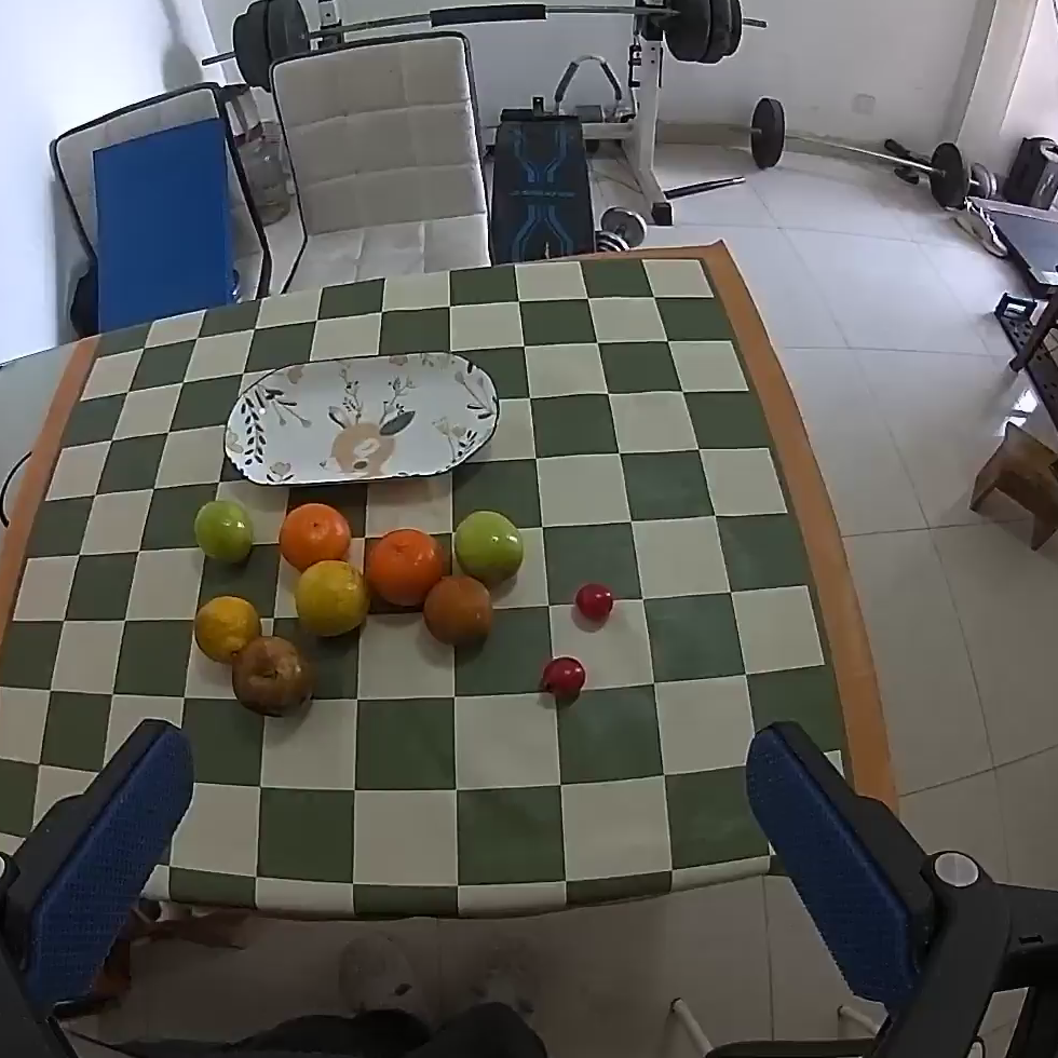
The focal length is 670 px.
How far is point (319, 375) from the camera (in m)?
0.669
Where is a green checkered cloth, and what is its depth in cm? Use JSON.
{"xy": [429, 783], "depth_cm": 48.2}
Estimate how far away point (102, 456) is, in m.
0.675
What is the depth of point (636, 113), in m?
1.885
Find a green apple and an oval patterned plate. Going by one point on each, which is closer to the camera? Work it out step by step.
Green apple: at (488, 544), depth ≈ 53.9 cm
Oval patterned plate: at (351, 418), depth ≈ 65.3 cm
Comparison: 53.9 < 65.3
Answer: green apple
